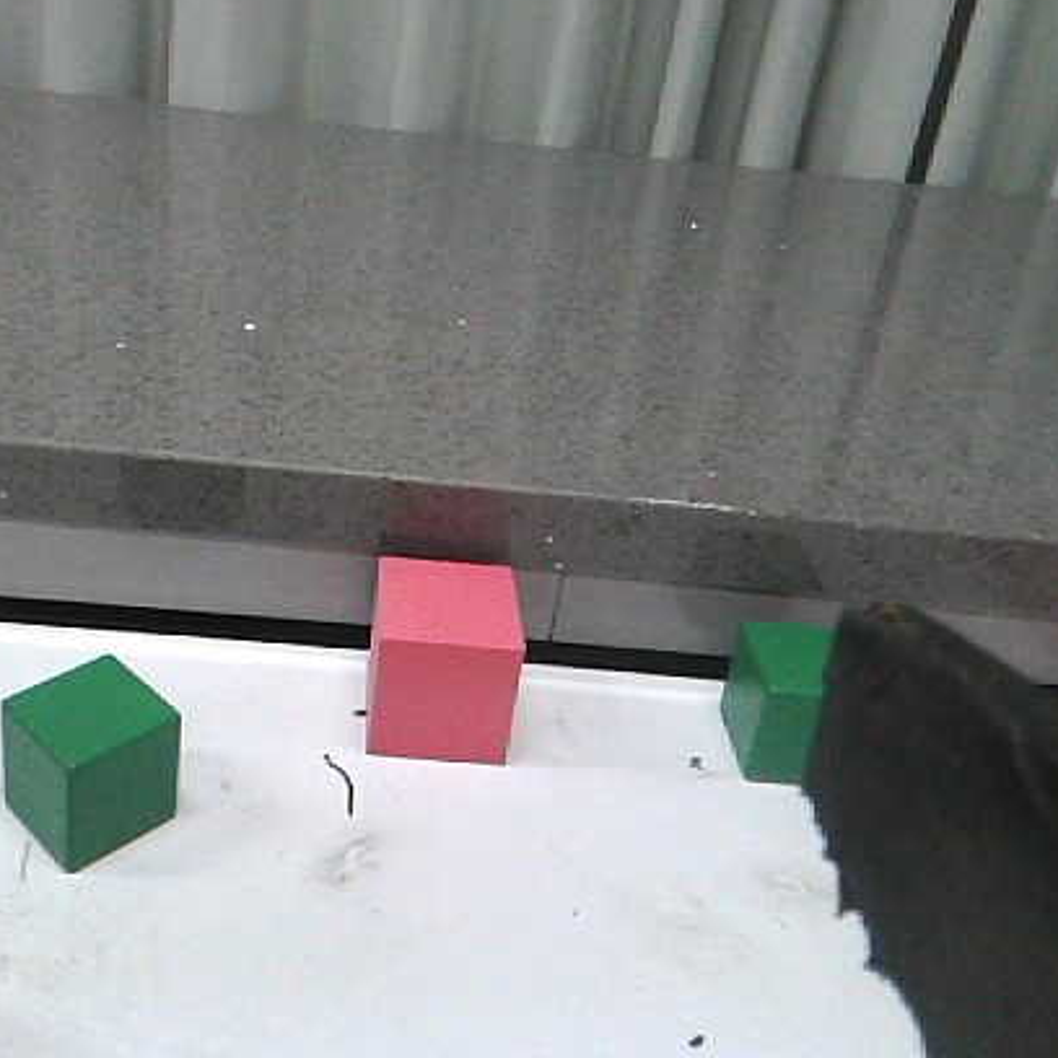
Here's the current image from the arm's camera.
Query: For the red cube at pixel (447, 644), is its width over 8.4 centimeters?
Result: no
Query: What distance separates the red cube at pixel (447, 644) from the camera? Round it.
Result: 0.51 meters
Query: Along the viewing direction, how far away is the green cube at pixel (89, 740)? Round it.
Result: 0.46 meters
